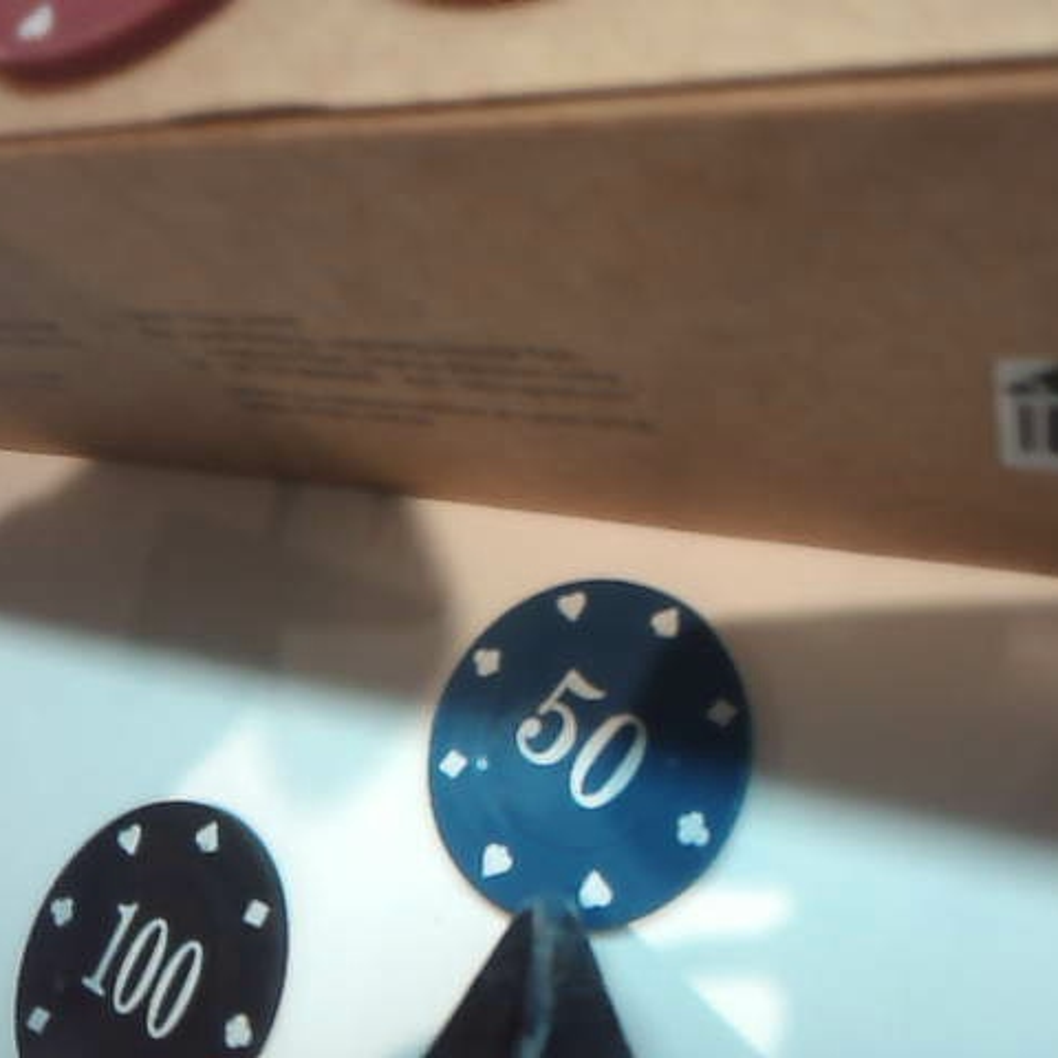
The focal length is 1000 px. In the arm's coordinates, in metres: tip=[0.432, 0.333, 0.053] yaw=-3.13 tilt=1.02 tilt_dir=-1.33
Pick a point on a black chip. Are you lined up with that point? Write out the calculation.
Black chip: at (150, 955)
Going straight down, the gripper lands at: (590, 922)
Offset right in the picture: about -0.057 m
Offset up in the picture: about -0.003 m
Picture right, in the arm's axes = (cos(yaw), sin(yaw)) = (cos(-3.13), sin(-3.13)) = (-1.000, -0.012)
Picture up, in the arm's axes = (-sin(yaw), cos(yaw)) = (0.012, -1.000)
Move = offset right * picture right + offset up * picture up = -0.057 * (-1.000, -0.012) + (-0.003) * (0.012, -1.000) = (0.057, 0.004) m
New position = tip + move = (0.432, 0.333) + (0.057, 0.004) = (0.489, 0.337) m
Length of the move = sqrt(0.057^2 + 0.004^2) = 0.057 m
Lined up (within 0.02 m)? 0.057 >= 0.02, so no
